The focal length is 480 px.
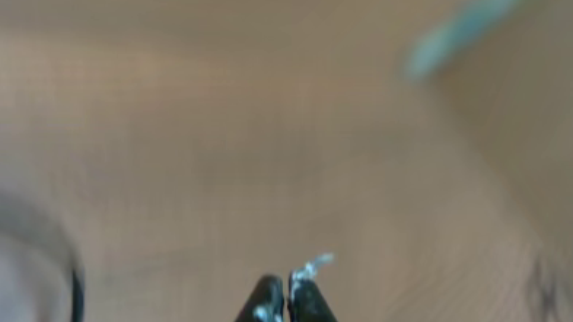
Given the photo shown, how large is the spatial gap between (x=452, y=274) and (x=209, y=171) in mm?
279

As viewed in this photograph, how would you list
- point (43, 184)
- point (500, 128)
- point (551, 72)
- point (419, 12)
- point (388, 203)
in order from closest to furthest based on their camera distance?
point (43, 184) < point (388, 203) < point (419, 12) < point (551, 72) < point (500, 128)

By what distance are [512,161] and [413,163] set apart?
22.4cm

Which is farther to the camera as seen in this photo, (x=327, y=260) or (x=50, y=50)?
(x=327, y=260)

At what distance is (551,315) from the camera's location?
57.0 cm

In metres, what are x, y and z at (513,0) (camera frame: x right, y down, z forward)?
(0.327, -0.230, 0.660)

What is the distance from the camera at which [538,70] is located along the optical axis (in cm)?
64.9

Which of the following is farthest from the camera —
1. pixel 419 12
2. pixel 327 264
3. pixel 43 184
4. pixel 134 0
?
pixel 419 12

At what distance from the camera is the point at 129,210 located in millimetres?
267

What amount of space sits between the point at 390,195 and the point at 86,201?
0.991 feet

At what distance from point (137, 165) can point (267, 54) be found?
216mm

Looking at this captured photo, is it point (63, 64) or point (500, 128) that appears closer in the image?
point (63, 64)

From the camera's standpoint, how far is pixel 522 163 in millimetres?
672

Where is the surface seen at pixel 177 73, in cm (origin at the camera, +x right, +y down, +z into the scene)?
(-8.3, -6.6, 35.7)

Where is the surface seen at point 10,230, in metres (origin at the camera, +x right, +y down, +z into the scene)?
(-0.126, 0.032, 0.220)

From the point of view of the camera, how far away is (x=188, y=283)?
0.27m

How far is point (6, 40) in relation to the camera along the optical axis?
272mm

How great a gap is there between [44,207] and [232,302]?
0.12m

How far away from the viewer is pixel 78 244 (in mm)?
238

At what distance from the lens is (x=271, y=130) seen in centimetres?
39.7

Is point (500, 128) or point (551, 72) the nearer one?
point (551, 72)

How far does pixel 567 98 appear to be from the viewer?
63.1 cm

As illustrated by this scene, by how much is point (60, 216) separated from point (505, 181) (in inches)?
24.55
